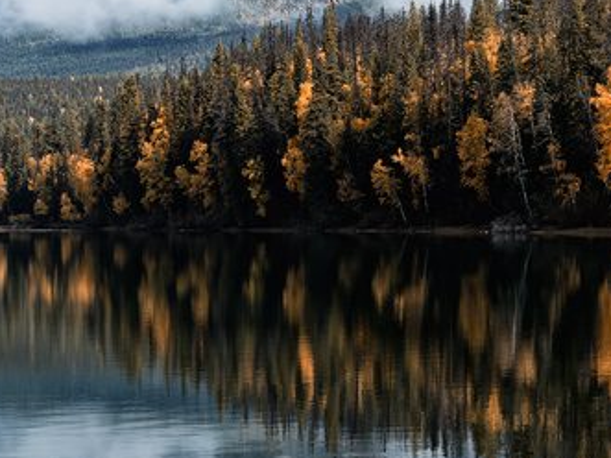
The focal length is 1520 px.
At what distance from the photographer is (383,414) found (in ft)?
102

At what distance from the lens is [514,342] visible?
4400 cm

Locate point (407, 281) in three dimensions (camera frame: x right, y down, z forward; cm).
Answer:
(501, 262, 7567)

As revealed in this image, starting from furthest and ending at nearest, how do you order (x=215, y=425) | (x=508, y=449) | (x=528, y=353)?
(x=528, y=353), (x=215, y=425), (x=508, y=449)

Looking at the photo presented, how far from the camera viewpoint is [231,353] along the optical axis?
44275 mm

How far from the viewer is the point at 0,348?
49260 mm

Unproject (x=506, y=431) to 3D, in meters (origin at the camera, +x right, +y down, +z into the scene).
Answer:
(3.75, 3.80, 28.38)

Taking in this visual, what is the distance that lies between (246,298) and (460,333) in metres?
20.7

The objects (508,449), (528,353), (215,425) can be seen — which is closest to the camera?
(508,449)

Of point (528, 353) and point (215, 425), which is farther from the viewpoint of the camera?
point (528, 353)

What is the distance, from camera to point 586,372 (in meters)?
36.2

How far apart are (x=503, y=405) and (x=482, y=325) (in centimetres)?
1803

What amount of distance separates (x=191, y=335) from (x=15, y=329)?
8291 mm

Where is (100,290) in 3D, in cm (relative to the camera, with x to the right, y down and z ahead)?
(-963, 296, 7536)

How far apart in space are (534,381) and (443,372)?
10.5 ft

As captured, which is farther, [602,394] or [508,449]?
[602,394]

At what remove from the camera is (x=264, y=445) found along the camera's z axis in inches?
1114

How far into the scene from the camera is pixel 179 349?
4598cm

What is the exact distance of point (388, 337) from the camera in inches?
1838

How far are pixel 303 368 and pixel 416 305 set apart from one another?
20.2m

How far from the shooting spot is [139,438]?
30.0m

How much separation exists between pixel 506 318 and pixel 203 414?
839 inches

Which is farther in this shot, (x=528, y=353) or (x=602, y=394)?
(x=528, y=353)
